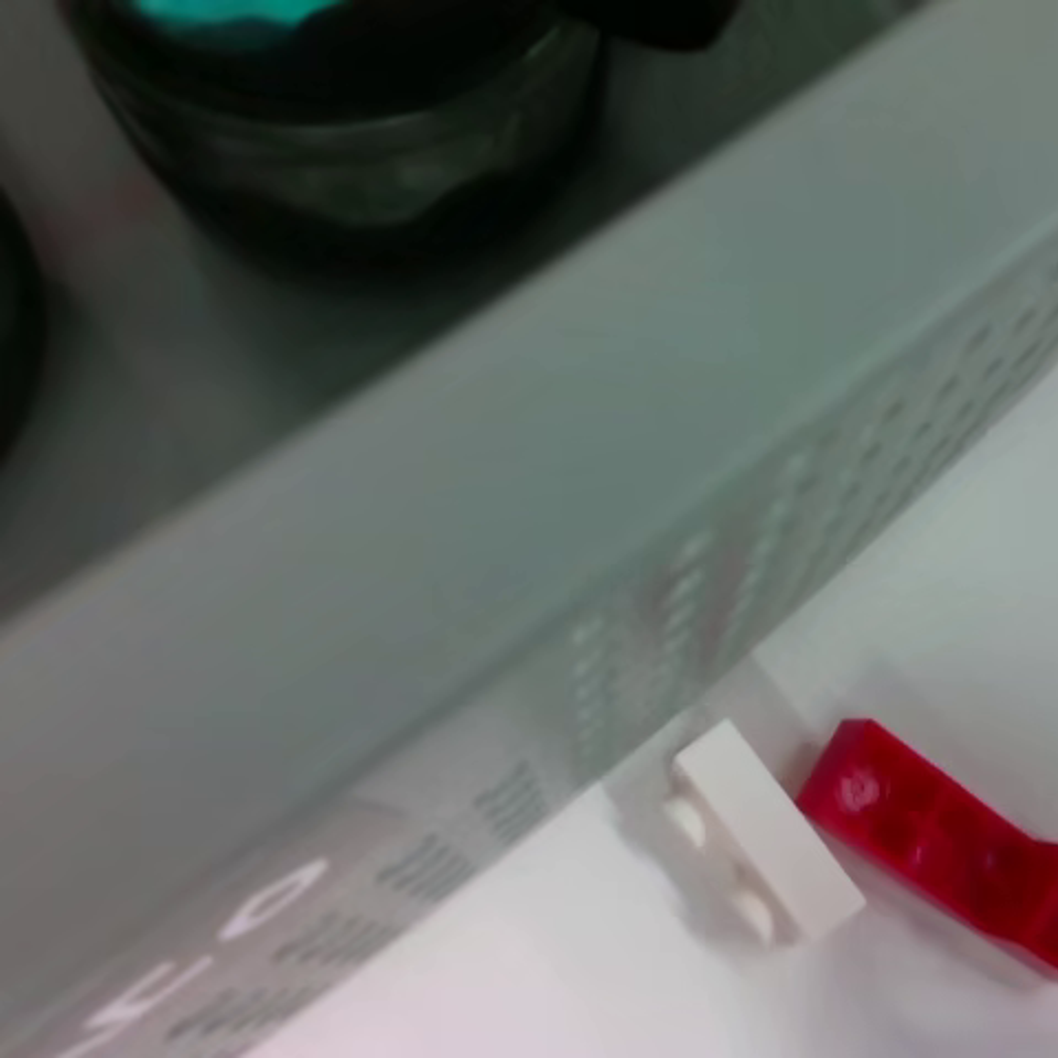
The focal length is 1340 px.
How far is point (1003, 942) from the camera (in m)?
0.184
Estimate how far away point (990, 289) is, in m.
0.050
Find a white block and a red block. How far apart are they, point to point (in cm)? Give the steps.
White block: pixel (732, 805), depth ~ 18.1 cm
Red block: pixel (1030, 893), depth ~ 18.5 cm
Offset across the image ~ 4.3 cm
Depth offset = 18.5 - 18.1 = 0.4 cm
Distance = sqrt(offset across the image**2 + depth offset**2) = sqrt(4.3**2 + 0.4**2) = 4.3 cm
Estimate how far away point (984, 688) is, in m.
0.202
